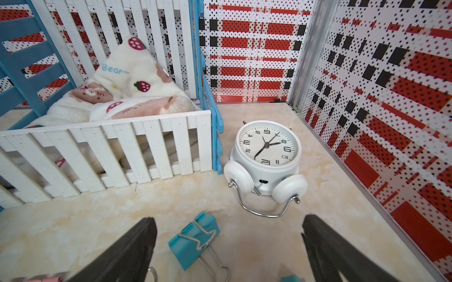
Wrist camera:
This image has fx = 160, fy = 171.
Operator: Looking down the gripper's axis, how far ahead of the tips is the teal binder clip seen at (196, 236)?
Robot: ~4.6 cm.
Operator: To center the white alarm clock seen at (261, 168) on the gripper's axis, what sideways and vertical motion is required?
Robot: Right by 4.4 cm and down by 4.2 cm.
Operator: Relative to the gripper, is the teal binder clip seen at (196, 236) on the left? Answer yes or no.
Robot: Yes.
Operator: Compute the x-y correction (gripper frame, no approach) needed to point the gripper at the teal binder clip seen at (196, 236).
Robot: Left by 3.4 cm and down by 7.7 cm.
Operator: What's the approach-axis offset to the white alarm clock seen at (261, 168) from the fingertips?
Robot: ~11.3 cm.
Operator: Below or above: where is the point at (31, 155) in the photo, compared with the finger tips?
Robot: Above.
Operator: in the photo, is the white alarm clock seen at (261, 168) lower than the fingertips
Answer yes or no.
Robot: No.
